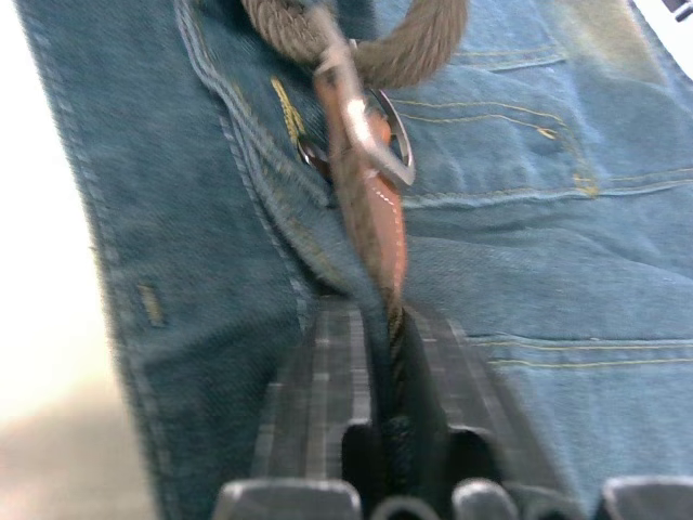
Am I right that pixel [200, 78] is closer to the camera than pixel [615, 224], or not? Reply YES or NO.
YES
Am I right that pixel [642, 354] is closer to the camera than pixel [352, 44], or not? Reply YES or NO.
NO
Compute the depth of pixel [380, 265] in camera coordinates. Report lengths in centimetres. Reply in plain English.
Estimated at 9.5 cm.
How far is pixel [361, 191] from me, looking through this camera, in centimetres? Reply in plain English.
It's about 9.8 cm away.
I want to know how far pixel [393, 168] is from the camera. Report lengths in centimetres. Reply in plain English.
Somewhere near 10.2 cm.
